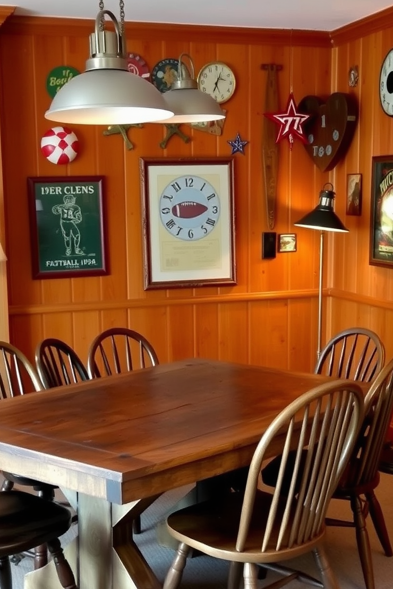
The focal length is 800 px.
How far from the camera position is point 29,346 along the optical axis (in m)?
4.54

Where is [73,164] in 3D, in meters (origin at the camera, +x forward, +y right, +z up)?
(4.53, -0.69, 0.73)

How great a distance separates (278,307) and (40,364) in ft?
6.76

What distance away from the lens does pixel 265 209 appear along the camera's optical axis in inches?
194

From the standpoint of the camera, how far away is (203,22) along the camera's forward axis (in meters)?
4.57

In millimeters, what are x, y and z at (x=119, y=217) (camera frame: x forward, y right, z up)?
(4647, -448, 447)

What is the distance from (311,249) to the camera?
5.10 meters

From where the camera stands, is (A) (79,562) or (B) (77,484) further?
(A) (79,562)

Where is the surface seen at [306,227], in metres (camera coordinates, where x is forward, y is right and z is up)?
(4.63, 0.63, 0.39)

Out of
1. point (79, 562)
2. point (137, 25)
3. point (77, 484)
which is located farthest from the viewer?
point (137, 25)

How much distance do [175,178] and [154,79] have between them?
572mm

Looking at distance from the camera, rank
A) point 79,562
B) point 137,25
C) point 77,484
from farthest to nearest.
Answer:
point 137,25 > point 79,562 > point 77,484

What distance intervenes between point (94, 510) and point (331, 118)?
118 inches

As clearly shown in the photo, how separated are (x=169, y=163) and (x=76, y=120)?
6.32 feet

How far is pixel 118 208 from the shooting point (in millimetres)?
4641

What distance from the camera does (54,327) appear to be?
458 centimetres

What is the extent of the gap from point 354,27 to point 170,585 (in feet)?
11.1

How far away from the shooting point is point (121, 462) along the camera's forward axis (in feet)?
7.24

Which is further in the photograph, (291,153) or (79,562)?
(291,153)

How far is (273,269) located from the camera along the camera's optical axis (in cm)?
502

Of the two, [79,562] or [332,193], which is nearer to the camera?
[79,562]

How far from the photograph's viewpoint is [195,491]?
3235mm

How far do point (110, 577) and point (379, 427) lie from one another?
3.52 ft
